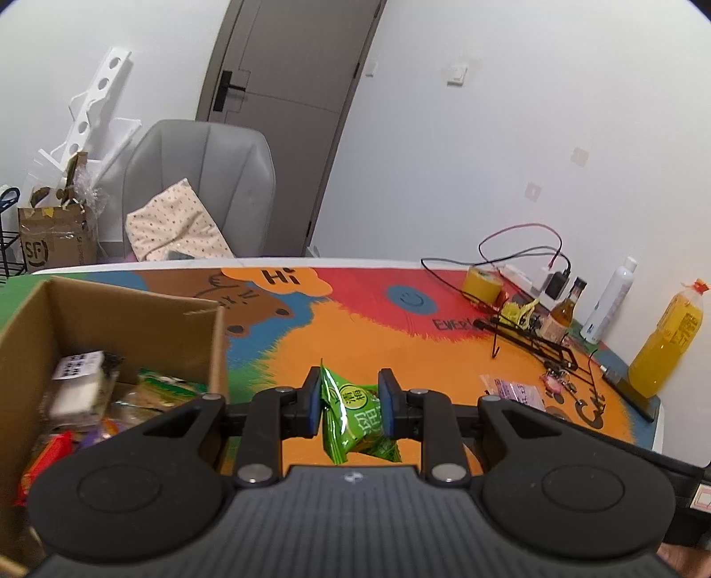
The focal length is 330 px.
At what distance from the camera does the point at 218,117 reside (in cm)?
147.6

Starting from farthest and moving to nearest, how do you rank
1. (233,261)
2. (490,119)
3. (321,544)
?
(490,119)
(233,261)
(321,544)

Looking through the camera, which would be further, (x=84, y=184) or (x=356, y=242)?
(x=356, y=242)

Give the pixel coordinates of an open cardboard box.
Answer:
(133, 307)

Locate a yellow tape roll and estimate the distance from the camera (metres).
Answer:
(482, 285), 0.613 metres

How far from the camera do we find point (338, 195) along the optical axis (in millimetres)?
1888

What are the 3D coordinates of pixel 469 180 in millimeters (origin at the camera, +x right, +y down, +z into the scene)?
(425, -427, 1109)

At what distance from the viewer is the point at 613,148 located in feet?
2.11

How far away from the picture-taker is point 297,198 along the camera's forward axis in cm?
199.7

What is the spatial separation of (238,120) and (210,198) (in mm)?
918

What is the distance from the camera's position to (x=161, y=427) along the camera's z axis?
0.07m

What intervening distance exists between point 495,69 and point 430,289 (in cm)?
97.6

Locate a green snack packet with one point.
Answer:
[356, 418]

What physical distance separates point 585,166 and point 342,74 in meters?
1.50

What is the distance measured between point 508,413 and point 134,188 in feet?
3.24

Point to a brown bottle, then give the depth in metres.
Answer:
(562, 316), 0.544 metres

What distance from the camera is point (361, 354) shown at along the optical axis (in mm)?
390

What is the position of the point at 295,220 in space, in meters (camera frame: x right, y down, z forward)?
(-0.370, -0.495, 2.078)

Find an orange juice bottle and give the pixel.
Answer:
(667, 338)

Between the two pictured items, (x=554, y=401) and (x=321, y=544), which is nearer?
(x=321, y=544)

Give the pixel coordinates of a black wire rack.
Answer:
(533,343)

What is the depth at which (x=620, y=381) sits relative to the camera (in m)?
0.52

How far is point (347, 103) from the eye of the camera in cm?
176.3
